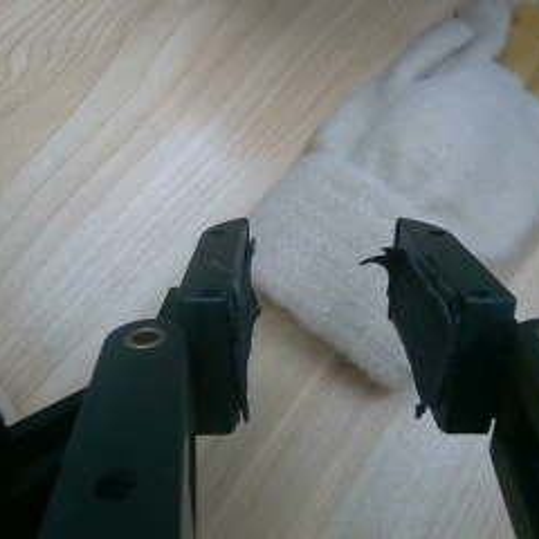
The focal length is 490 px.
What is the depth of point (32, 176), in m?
0.175
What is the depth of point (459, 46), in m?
0.226
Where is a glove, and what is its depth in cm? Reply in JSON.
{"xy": [443, 151], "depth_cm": 17.7}
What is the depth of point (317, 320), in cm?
14.6
